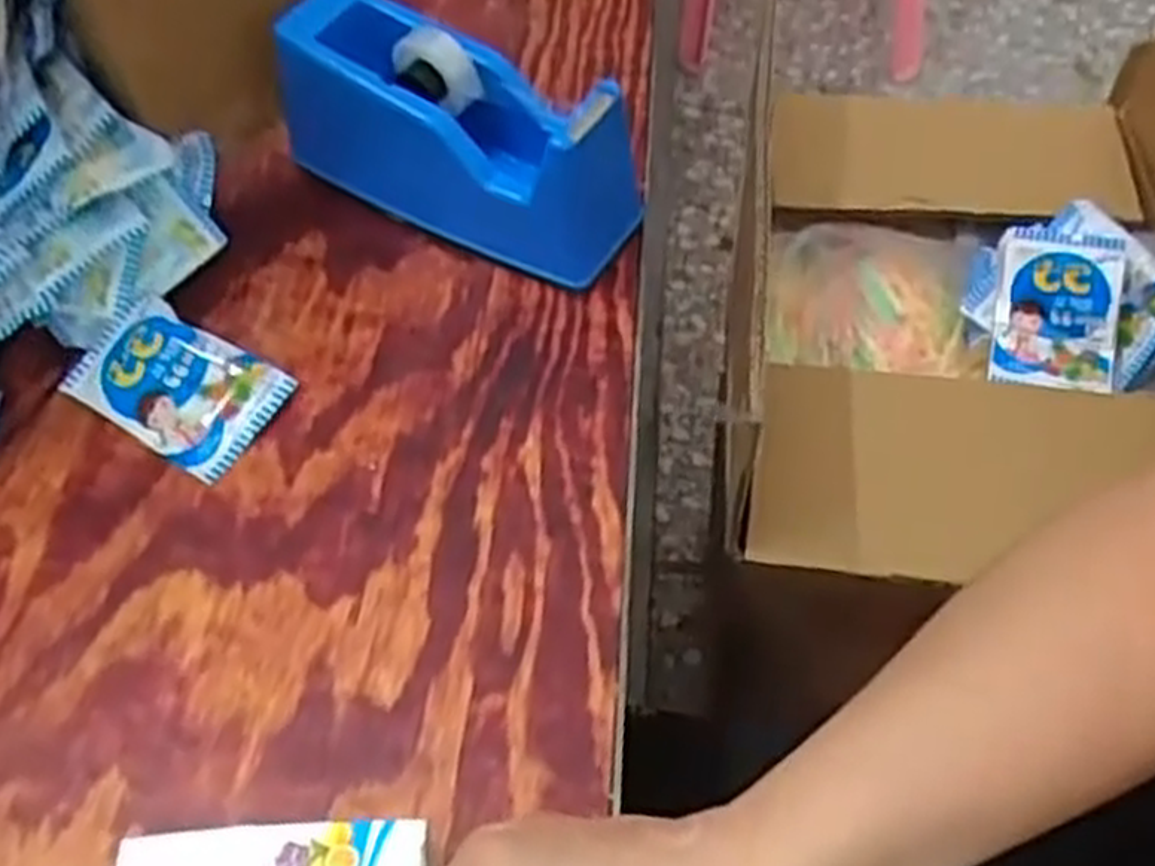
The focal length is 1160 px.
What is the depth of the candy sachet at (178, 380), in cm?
58.5
